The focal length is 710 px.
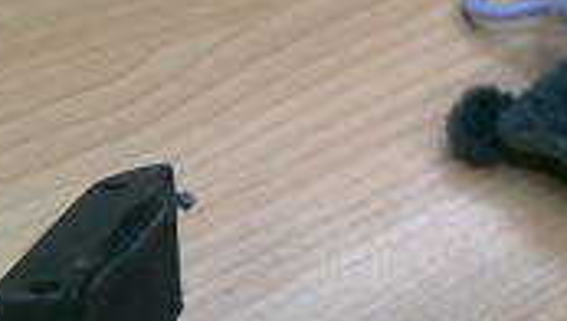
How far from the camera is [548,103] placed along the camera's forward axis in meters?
0.147

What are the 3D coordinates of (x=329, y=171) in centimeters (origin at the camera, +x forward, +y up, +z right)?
(16.4, -0.3, 1.1)

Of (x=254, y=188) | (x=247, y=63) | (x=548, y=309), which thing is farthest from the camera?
(x=247, y=63)

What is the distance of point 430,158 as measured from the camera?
16.6 cm

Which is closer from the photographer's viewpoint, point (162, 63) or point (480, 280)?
point (480, 280)

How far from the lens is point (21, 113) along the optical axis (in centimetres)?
18.0

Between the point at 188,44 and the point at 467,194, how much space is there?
0.276 feet

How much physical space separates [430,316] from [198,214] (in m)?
0.055

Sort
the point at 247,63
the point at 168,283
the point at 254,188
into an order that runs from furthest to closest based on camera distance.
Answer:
1. the point at 247,63
2. the point at 254,188
3. the point at 168,283

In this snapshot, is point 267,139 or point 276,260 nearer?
point 276,260

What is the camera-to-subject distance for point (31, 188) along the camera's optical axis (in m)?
0.166

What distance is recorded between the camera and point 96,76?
187 millimetres

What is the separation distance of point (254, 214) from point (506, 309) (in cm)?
5.7

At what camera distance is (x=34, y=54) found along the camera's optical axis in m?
0.192

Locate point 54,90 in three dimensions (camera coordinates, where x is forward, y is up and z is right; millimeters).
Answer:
(184, 18, -57)

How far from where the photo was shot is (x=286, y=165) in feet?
0.546

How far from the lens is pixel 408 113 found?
174 millimetres

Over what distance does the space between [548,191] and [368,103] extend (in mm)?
48

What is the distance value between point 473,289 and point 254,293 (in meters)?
0.045

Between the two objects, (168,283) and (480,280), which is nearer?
(168,283)

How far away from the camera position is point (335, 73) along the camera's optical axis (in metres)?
0.183

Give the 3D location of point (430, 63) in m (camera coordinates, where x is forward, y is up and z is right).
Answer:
(0.184, 0.025, 0.039)

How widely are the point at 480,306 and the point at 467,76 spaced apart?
64 mm
